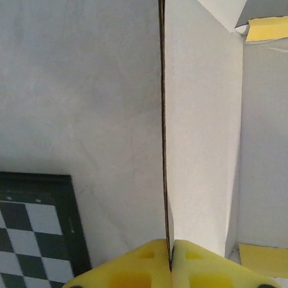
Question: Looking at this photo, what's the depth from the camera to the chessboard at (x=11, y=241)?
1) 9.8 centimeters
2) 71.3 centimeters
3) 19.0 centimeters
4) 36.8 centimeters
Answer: 4) 36.8 centimeters

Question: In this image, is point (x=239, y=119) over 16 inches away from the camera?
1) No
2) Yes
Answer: 1) No

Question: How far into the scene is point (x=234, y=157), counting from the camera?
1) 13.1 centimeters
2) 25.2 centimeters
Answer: 2) 25.2 centimeters

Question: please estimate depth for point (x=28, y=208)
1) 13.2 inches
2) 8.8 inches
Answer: 1) 13.2 inches

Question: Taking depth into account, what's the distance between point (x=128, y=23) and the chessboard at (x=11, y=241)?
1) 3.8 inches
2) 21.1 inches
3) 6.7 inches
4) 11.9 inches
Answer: 4) 11.9 inches

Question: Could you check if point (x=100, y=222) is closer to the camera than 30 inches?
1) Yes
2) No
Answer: 1) Yes

